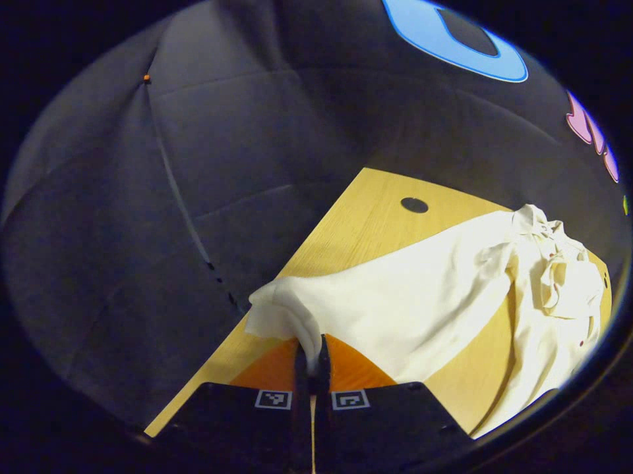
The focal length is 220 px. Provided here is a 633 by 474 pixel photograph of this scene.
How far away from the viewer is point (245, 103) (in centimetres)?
33.9

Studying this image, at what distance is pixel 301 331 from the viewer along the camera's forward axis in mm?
132

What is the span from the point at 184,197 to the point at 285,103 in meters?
0.322

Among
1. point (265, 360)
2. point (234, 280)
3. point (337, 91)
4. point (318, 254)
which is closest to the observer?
point (265, 360)

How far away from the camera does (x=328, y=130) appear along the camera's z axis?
0.417 metres

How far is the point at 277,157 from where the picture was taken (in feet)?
1.507

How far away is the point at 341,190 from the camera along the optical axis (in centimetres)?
55.0

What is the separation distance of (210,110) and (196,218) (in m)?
0.277

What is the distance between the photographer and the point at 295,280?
189 millimetres

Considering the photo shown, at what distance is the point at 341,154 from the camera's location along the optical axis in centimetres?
46.3

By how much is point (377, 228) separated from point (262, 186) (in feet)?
0.992

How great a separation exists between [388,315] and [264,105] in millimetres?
483

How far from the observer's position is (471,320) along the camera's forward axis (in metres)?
0.176

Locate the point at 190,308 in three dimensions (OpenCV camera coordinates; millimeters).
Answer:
(-359, 231, 493)

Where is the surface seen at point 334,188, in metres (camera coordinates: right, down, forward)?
(0.048, -0.147, 0.547)

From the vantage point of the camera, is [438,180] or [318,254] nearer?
[318,254]

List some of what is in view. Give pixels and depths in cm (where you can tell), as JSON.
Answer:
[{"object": "wooden table", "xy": [367, 204], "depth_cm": 38.1}, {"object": "cream long-sleeved shirt", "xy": [525, 289]}]

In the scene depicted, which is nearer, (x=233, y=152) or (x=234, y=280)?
(x=233, y=152)
